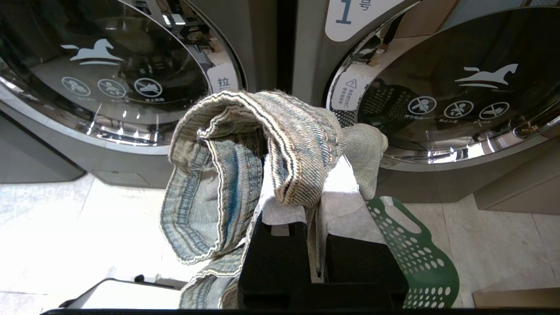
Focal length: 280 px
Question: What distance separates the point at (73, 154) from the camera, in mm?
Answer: 851

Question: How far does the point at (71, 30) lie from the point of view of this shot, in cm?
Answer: 48

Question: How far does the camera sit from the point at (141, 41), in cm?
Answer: 49

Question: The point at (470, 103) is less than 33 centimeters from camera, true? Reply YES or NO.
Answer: NO

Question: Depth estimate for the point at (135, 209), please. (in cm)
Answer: 104

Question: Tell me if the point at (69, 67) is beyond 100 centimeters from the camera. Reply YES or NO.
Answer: NO

